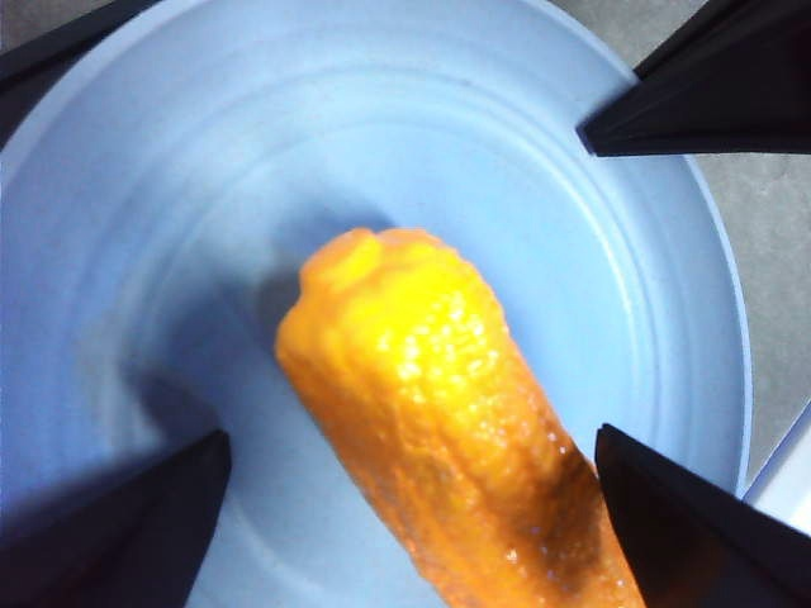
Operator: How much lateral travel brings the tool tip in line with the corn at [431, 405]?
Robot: Right 0.2 cm.
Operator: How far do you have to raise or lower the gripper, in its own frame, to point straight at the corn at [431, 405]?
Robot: Up 1.5 cm.
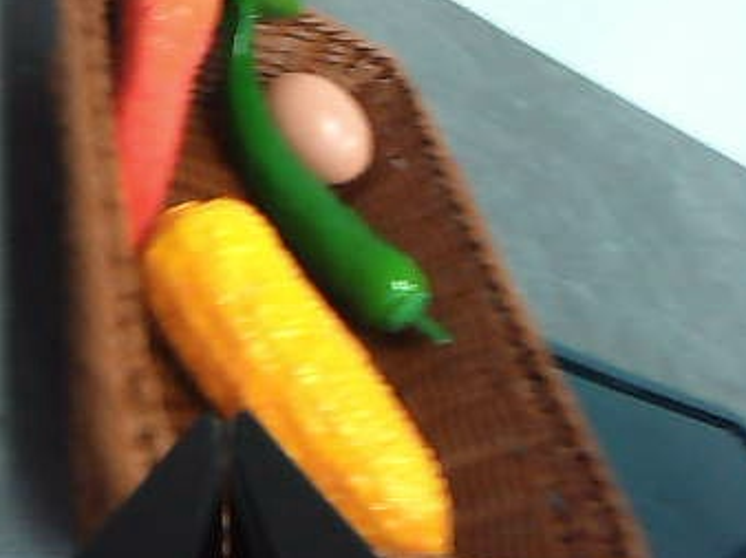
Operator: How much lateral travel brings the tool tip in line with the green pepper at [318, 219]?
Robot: Right 3.7 cm.
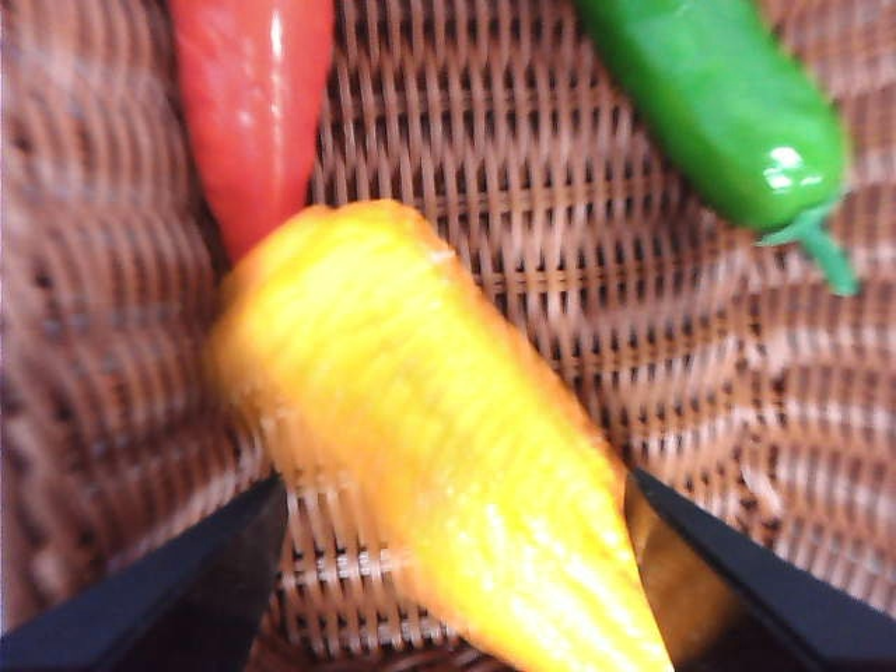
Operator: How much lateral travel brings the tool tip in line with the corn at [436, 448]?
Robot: Left 0.5 cm.
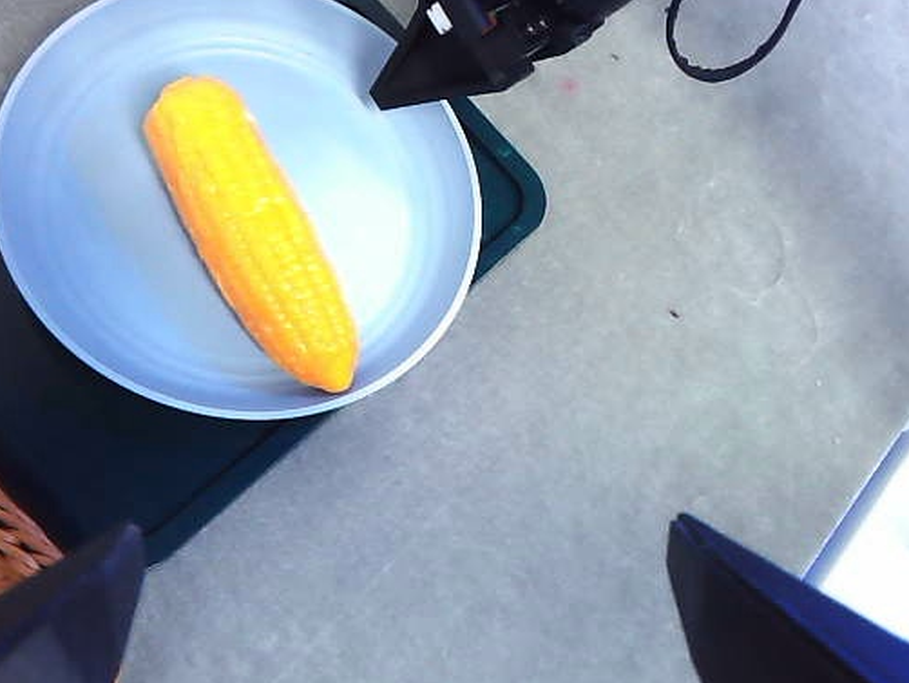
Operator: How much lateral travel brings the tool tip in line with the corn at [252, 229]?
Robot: Left 6.3 cm.
